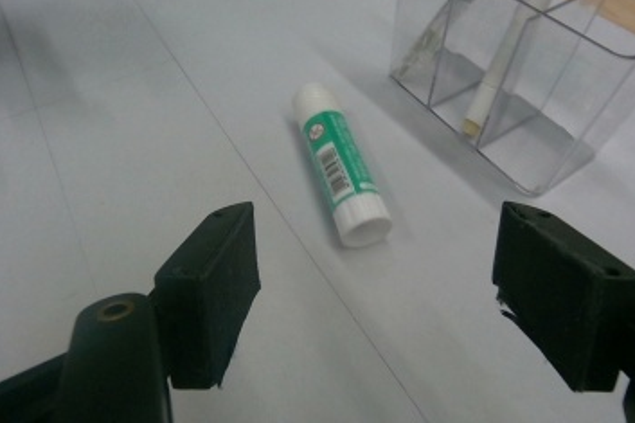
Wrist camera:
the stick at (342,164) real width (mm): 21
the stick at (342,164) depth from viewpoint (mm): 189
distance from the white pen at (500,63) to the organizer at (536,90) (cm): 2
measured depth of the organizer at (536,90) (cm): 17
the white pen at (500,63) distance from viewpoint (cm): 18
